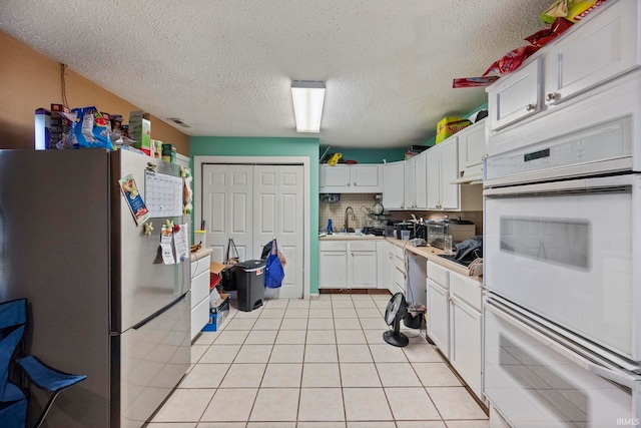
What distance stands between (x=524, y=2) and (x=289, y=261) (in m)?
3.42

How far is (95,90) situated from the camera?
2.12 m

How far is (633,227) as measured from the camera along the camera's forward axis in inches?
30.6

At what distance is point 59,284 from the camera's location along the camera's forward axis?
50.7 inches

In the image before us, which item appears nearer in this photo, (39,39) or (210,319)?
(39,39)

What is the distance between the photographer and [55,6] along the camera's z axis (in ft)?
4.24

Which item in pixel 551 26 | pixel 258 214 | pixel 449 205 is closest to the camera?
pixel 551 26

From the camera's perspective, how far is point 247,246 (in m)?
3.78

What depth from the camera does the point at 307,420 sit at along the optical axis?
1.57 m

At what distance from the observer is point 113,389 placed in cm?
131

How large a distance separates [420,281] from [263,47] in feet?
9.24

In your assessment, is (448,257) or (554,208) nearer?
(554,208)

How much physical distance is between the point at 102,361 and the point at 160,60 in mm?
1878

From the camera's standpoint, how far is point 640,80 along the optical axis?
77 centimetres

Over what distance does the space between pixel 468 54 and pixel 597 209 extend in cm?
133

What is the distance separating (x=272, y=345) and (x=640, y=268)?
246 cm

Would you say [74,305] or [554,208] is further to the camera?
[74,305]

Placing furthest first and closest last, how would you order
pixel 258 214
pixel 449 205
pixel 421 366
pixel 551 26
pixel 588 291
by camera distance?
pixel 258 214
pixel 449 205
pixel 421 366
pixel 551 26
pixel 588 291

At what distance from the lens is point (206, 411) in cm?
164

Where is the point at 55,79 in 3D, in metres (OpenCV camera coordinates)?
(-1.84, -0.93, 1.77)

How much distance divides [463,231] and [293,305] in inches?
91.2

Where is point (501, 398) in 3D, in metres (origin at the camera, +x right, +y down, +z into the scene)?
(0.96, 0.98, 1.36)

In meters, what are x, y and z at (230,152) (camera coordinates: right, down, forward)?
(-1.30, -0.89, 3.70)
